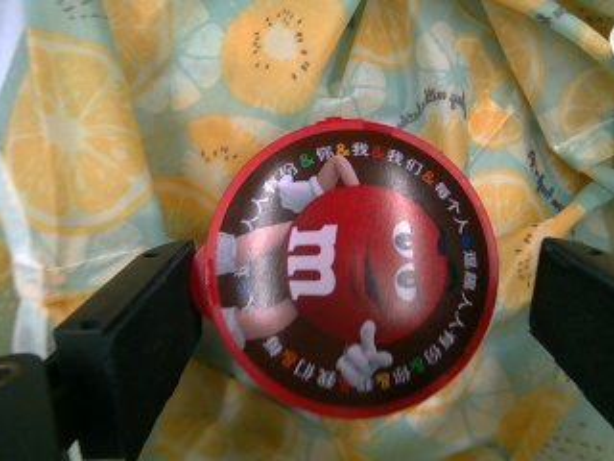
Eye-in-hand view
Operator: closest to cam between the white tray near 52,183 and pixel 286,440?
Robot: I can't spot any white tray.
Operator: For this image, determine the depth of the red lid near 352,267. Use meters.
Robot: I'd say 0.073m.
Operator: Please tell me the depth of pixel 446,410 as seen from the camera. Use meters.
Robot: It's roughly 0.155m from the lens.
